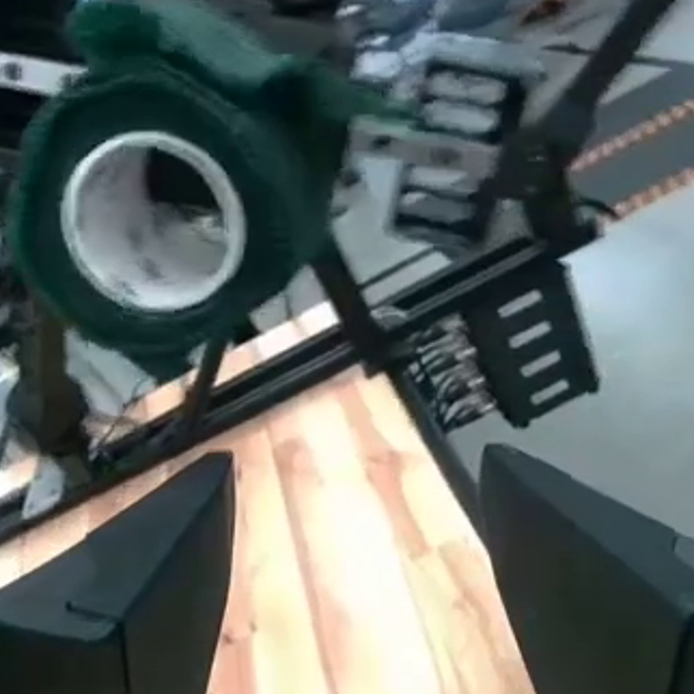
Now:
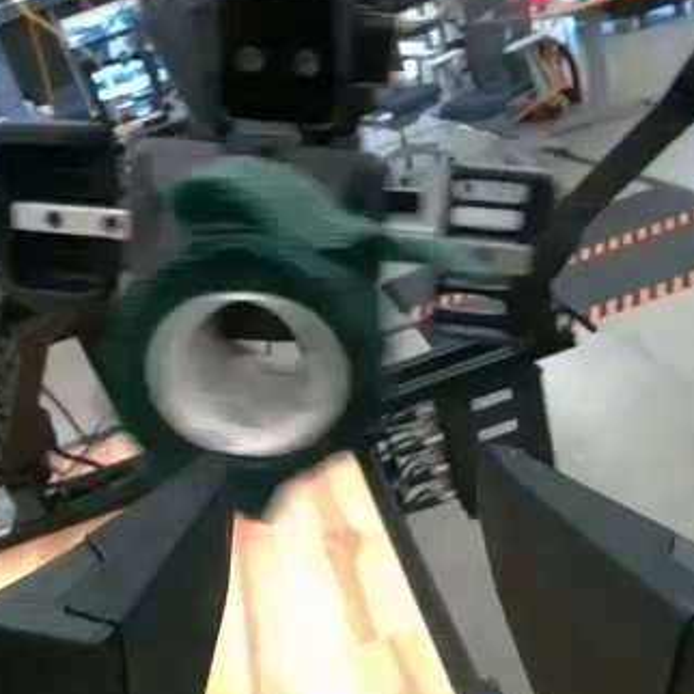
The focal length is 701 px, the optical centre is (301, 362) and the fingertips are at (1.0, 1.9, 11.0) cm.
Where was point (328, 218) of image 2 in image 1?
[243, 53]
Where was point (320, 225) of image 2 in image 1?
[232, 59]
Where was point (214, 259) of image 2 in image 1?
[120, 93]
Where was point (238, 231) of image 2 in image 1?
[144, 61]
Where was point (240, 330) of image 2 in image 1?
[168, 191]
